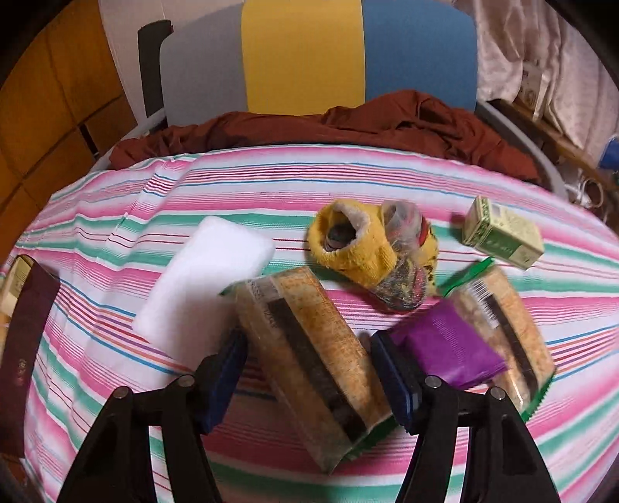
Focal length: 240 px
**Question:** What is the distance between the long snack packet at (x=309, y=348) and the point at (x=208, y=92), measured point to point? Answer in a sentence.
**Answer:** Measured in 3D, the distance from the long snack packet at (x=309, y=348) to the point at (x=208, y=92) is 914 millimeters.

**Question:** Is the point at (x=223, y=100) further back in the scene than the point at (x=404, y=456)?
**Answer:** yes

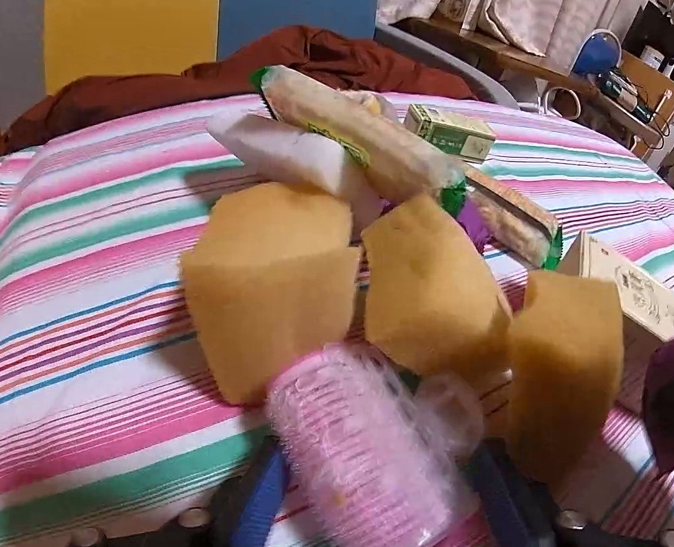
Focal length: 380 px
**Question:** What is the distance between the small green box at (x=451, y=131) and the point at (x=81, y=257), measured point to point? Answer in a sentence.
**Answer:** Measured in 3D, the distance from the small green box at (x=451, y=131) to the point at (x=81, y=257) is 271 millimeters.

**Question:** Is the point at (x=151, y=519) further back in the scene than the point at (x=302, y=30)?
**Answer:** no

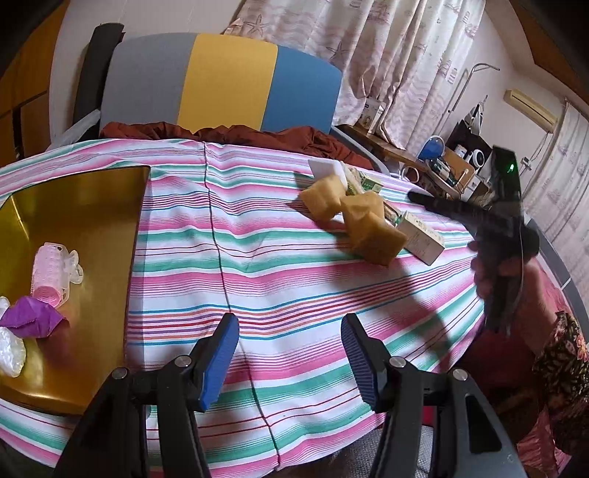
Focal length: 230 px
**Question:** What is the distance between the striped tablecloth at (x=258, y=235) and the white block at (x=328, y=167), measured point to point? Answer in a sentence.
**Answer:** Measured in 3D, the distance from the striped tablecloth at (x=258, y=235) to the white block at (x=328, y=167) is 205 millimeters.

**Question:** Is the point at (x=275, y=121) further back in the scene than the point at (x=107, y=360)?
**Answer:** yes

